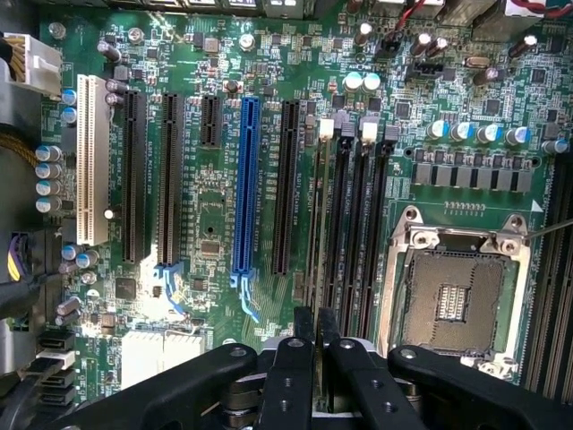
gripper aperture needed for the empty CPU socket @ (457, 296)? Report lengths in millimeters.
approximately 50 mm
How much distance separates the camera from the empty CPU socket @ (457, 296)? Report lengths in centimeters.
approximately 19.3 cm
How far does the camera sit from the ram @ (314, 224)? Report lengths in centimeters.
approximately 19.1 cm
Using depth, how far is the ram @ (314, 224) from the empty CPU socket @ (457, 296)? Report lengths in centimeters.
approximately 8.8 cm
